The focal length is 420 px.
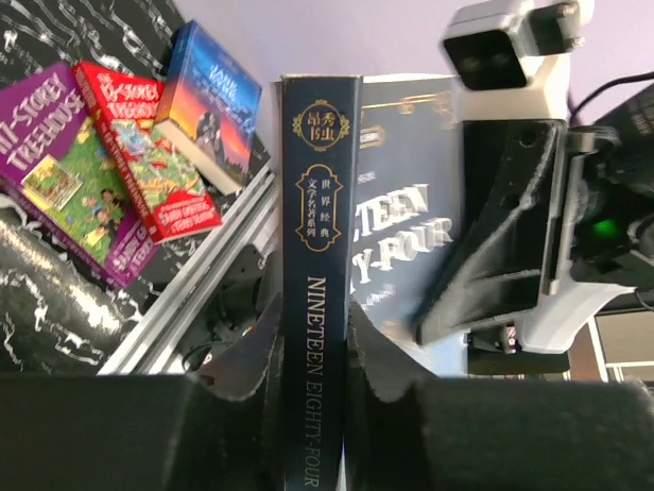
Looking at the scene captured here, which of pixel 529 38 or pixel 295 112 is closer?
pixel 295 112

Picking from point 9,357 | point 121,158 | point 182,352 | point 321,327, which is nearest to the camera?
point 321,327

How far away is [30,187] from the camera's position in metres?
0.36

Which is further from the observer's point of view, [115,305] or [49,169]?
[115,305]

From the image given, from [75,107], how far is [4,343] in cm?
23.2

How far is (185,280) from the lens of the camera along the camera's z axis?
1.678 ft

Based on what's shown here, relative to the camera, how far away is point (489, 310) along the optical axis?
0.651 ft

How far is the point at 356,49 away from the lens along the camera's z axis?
0.61 meters

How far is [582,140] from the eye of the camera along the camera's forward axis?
7.63 inches

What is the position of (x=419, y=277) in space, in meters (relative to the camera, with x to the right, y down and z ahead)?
(0.041, 0.014, 0.183)

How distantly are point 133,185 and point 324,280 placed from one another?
387 mm

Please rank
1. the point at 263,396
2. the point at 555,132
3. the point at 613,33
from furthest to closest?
the point at 613,33
the point at 555,132
the point at 263,396

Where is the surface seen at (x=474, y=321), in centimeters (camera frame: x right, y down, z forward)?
(6.8, 3.5, 19.2)

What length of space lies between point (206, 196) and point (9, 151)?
22.1cm

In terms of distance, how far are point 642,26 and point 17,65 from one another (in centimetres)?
70.3

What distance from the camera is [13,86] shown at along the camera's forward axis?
36.7 centimetres

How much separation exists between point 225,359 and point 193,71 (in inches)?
22.02

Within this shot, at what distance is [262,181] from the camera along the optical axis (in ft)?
2.26

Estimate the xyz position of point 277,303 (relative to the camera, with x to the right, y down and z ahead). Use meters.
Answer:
(-0.015, 0.018, 0.127)

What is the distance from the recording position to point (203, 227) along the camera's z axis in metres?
0.49

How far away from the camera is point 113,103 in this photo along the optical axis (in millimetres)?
432

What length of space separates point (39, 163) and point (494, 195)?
0.39 meters

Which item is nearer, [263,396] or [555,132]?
[263,396]
